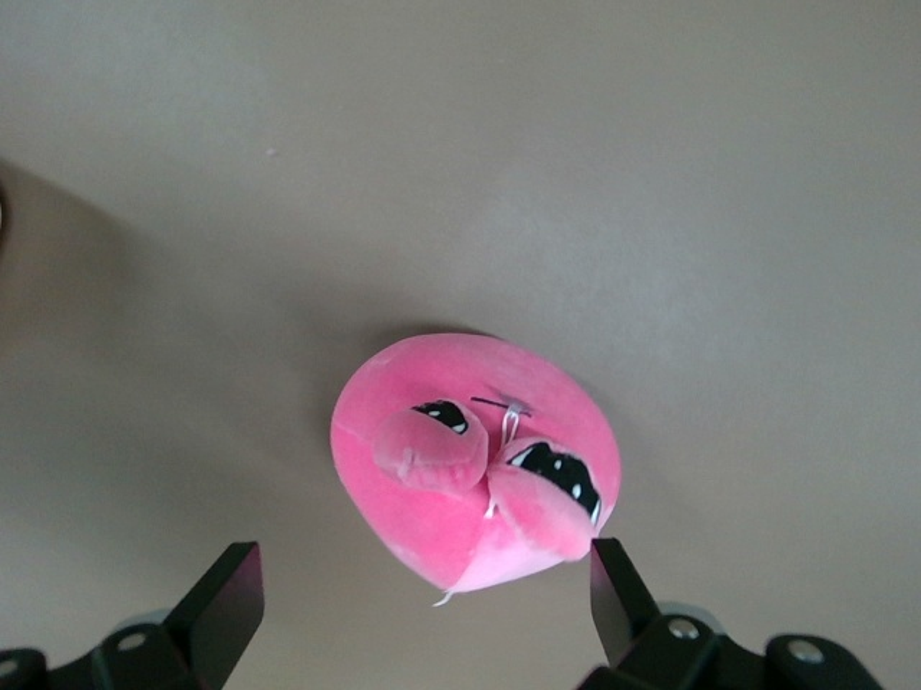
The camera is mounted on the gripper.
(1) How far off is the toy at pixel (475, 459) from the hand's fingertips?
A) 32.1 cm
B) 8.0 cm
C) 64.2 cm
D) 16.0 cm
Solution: B) 8.0 cm
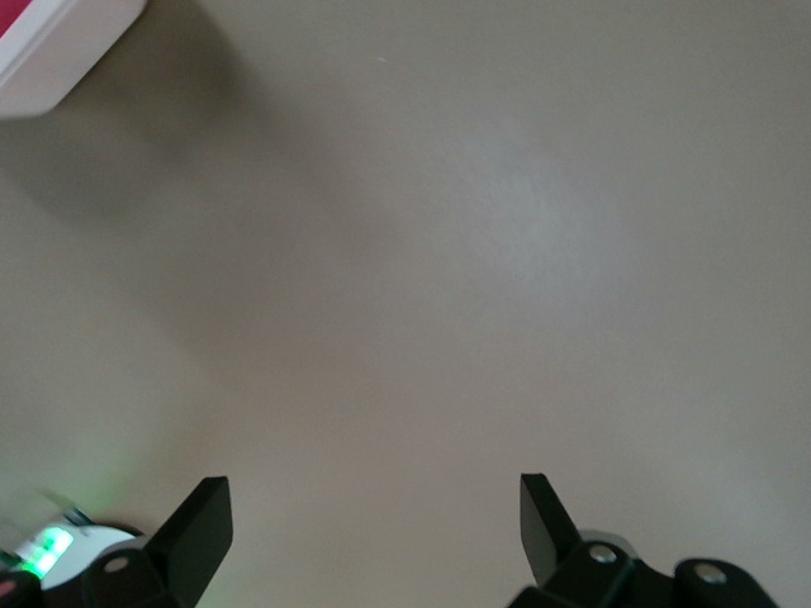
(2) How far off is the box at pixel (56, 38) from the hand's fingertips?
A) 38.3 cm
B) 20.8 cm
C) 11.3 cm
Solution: A) 38.3 cm
